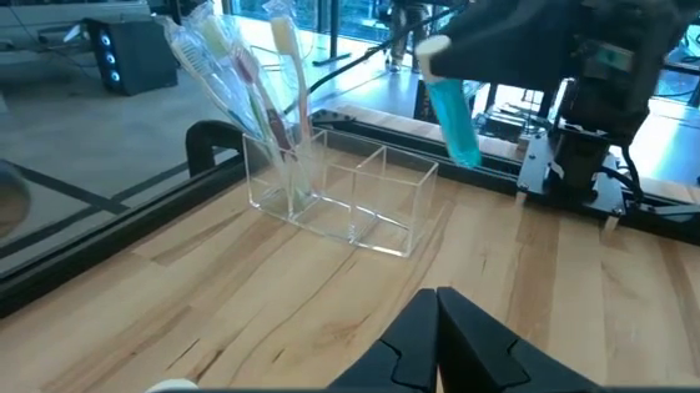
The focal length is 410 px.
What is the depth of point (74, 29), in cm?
306.5
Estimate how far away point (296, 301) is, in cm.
32.1
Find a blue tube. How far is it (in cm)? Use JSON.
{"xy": [447, 100], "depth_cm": 26.8}
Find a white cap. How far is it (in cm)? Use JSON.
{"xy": [433, 44], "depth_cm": 24.9}
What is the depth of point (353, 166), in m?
0.529
